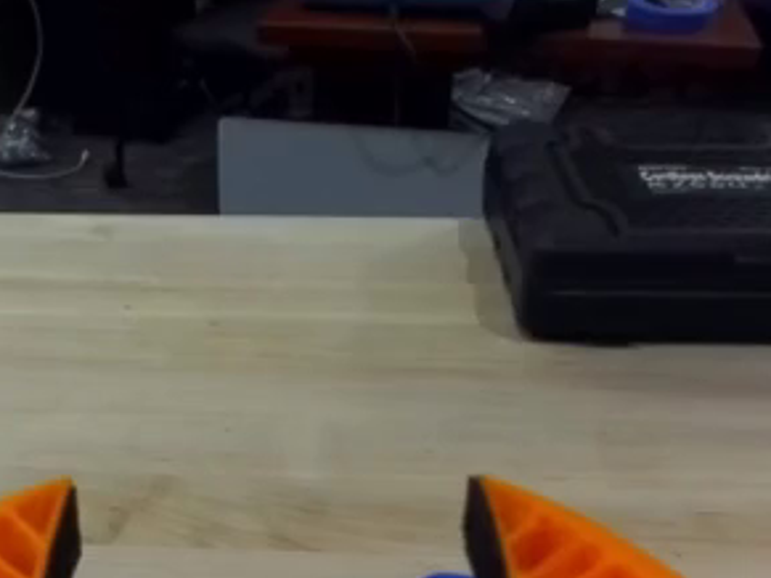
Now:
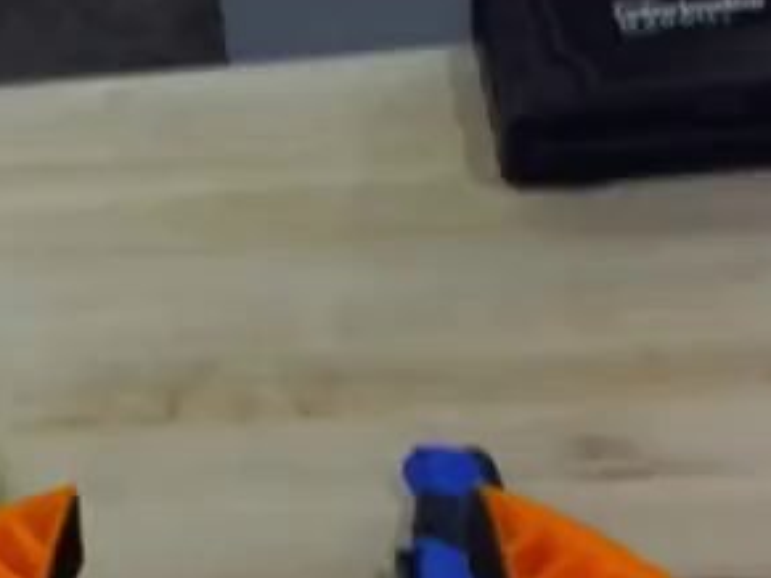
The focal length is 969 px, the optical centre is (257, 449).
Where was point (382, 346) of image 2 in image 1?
[380, 479]
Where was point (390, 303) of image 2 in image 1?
[390, 437]
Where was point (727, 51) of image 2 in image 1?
[765, 213]
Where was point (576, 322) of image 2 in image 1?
[611, 473]
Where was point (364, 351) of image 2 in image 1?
[357, 483]
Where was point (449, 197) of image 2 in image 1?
[458, 343]
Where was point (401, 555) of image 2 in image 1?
out of view
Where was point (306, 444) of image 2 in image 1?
out of view
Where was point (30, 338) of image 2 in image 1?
out of view
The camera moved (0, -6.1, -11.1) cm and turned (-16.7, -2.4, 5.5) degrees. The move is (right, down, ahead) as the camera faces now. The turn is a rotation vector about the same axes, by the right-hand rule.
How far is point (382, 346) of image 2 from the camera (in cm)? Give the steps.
In image 1: (380, 479)
Lens distortion: small
With the camera's turn undone = (380, 479) rotated by (16.7, 2.4, -5.5) degrees = (415, 176)
Parallax in y = 176 - 346 = -170 px
Pixels from centre = 176 - 449 = -273 px
Depth = (focal length · move down - pixels from centre · move ahead) / parallax = (969 · (-6.1) - (-273) · (-11.1)) / (-170) = (-5910.9 - 3030.3) / (-170) = -8941.2 / (-170) = 52.6 cm
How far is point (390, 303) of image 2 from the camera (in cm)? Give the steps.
In image 1: (390, 437)
Lens distortion: small
With the camera's turn undone = (390, 437) rotated by (16.7, 2.4, -5.5) degrees = (424, 129)
Parallax in y = 129 - 303 = -174 px
Pixels from centre = 129 - 449 = -320 px
Depth = (focal length · move down - pixels from centre · move ahead) / parallax = (969 · (-6.1) - (-320) · (-11.1)) / (-174) = (-5910.9 - 3552) / (-174) = -9462.9 / (-174) = 54.4 cm
